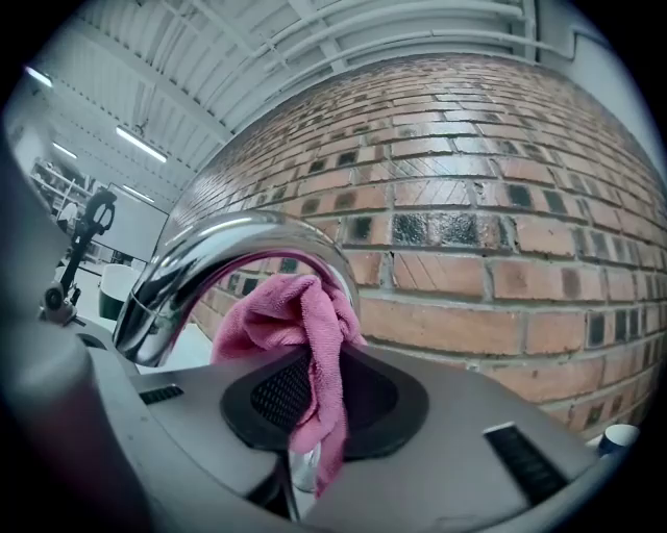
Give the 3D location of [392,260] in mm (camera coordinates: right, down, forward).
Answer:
(83, -6, 200)

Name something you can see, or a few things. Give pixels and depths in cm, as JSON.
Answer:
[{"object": "pink cloth", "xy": [298, 311], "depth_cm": 10.2}, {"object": "faucet", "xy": [207, 260], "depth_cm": 4.7}]

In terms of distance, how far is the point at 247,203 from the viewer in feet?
1.47

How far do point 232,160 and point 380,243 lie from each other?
1.11 meters

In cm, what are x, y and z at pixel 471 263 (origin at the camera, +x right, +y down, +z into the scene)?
(17.0, -0.1, 15.1)

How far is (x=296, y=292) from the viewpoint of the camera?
0.322ft

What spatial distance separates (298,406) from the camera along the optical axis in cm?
8.3

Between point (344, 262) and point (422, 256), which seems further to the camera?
point (422, 256)

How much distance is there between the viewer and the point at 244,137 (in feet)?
3.14

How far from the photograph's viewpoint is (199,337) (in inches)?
13.57

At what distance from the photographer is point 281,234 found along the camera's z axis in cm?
7.1

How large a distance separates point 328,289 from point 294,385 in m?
0.07

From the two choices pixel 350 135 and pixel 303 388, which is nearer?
pixel 303 388

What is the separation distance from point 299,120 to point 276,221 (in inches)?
29.86

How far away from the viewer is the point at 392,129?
27.2 cm

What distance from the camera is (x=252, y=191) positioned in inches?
18.10

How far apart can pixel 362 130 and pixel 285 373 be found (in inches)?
18.54

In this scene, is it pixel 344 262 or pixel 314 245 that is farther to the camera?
pixel 344 262
